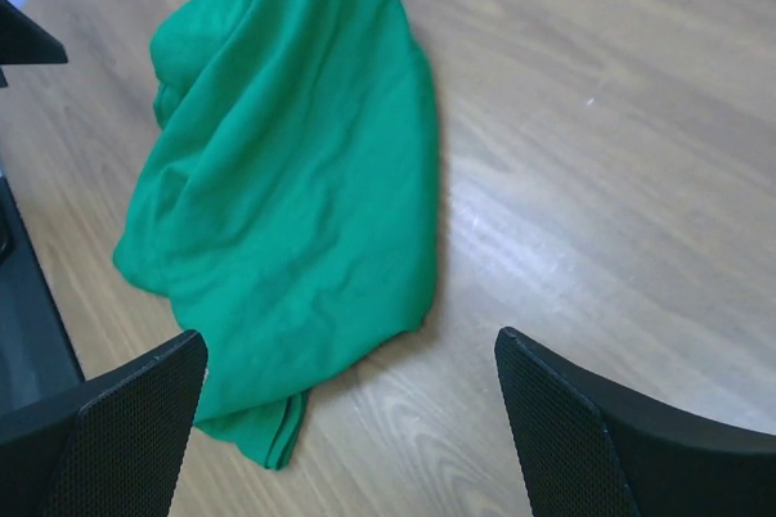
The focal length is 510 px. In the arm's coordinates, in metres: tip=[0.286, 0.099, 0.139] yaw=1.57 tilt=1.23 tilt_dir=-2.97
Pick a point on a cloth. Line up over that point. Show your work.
Cloth: at (282, 212)
Where the gripper would land: (468, 382)
Gap right in the image ≈ -0.093 m
Gap up in the image ≈ 0.101 m
Image right, in the arm's axes = (cos(yaw), sin(yaw)) = (cos(1.57), sin(1.57)) = (0.001, 1.000)
Image up, in the arm's axes = (-sin(yaw), cos(yaw)) = (-1.000, 0.001)
Move = gap right · image right + gap up · image up = -0.093 · (0.001, 1.000) + 0.101 · (-1.000, 0.001) = (-0.101, -0.093) m
New position = tip + move = (0.286, 0.099) + (-0.101, -0.093) = (0.185, 0.006) m
Distance to move = √((-0.101)² + (-0.093)²) = 0.137 m
Lined up to begin with (within 0.02 m)? 0.137 ≥ 0.02, so no
